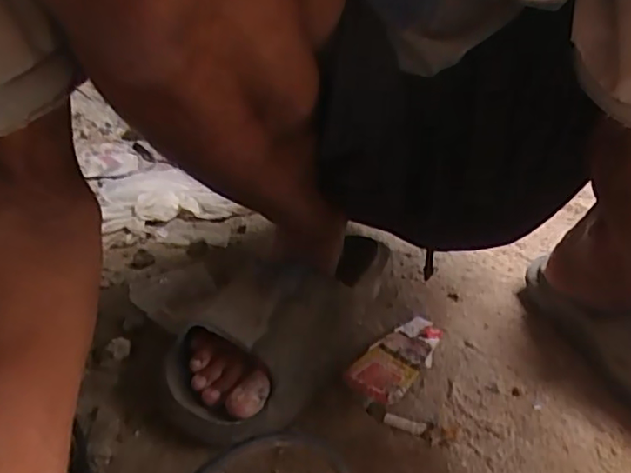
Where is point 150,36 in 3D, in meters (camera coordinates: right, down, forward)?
(-0.056, -0.068, 0.200)

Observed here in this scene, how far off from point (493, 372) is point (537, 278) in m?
0.141

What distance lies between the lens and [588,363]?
1.660 ft

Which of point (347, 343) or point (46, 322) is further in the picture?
point (347, 343)

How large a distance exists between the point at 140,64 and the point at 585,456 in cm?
40.9

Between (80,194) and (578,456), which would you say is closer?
(80,194)

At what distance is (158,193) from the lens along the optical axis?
76.8 cm

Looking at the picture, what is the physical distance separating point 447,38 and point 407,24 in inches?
1.43

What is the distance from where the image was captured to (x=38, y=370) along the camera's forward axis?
8.85 inches

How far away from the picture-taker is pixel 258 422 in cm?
43.2

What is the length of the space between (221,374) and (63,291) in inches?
8.72

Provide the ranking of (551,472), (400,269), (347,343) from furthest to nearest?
(400,269)
(347,343)
(551,472)

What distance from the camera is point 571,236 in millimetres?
537

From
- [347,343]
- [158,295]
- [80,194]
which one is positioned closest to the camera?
[80,194]

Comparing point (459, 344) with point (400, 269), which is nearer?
point (459, 344)

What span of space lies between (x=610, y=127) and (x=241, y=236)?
456mm

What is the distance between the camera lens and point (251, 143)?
1.058 ft

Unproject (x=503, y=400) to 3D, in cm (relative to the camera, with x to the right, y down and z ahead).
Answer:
(15.5, 13.5, 47.3)

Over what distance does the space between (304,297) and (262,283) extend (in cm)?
5.7

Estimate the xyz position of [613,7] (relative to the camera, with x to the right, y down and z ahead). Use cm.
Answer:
(16.3, -12.5, 31.1)

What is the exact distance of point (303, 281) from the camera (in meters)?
0.492

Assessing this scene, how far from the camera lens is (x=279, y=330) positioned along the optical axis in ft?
1.530

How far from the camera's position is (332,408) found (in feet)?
1.524
